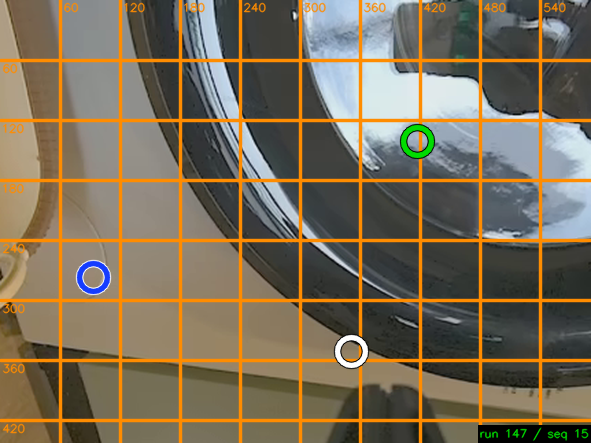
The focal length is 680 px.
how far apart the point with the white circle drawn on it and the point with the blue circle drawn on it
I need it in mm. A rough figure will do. 228 millimeters.
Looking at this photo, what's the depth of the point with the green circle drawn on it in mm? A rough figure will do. 454 millimeters.
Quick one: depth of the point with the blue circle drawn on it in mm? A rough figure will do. 594 millimeters.
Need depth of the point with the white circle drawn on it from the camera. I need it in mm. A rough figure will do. 533 millimeters.
